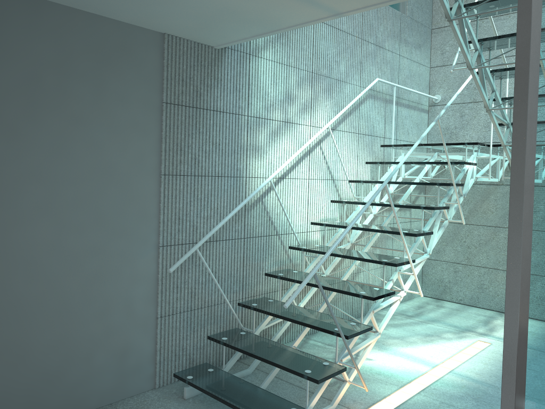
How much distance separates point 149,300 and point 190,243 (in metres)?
0.40

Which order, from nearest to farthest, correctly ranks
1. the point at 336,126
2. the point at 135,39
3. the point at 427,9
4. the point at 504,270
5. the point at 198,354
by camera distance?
the point at 135,39
the point at 198,354
the point at 336,126
the point at 504,270
the point at 427,9

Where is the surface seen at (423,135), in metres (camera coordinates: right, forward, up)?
(0.91, 2.85, 0.32)

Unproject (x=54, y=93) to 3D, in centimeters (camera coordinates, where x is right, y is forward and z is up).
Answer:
(-102, 222, 44)

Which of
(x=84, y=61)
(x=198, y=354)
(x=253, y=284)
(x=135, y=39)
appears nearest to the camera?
(x=84, y=61)

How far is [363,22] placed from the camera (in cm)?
404

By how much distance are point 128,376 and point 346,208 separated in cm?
217

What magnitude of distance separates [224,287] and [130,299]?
0.66 metres

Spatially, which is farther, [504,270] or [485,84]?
[504,270]

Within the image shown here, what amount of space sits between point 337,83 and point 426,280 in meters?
2.44

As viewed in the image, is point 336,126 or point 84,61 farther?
point 336,126

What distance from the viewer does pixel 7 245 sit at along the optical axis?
2.09 meters

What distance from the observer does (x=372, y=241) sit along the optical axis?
3288 millimetres

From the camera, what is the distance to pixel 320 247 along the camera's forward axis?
10.8 ft

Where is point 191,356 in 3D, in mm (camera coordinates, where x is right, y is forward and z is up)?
(-489, 2841, -1011)

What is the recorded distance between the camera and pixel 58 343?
228 centimetres

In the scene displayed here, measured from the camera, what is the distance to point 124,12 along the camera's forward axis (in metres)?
2.31

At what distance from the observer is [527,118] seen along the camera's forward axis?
97 cm

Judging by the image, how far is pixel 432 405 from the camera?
8.45ft

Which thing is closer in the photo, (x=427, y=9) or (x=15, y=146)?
(x=15, y=146)

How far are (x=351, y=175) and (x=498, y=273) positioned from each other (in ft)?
5.95

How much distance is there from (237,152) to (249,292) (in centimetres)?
94

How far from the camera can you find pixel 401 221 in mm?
4665
